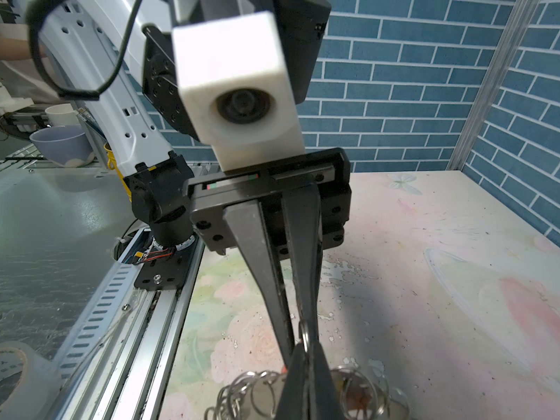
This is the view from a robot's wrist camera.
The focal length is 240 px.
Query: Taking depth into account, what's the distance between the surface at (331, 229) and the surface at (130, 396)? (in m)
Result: 0.295 m
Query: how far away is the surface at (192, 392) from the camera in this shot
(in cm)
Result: 27.2 cm
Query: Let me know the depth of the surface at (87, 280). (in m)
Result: 0.402 m
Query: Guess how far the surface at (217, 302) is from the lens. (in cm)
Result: 36.2 cm
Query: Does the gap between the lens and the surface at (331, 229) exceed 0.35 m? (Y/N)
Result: N
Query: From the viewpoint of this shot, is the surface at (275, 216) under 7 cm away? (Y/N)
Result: N
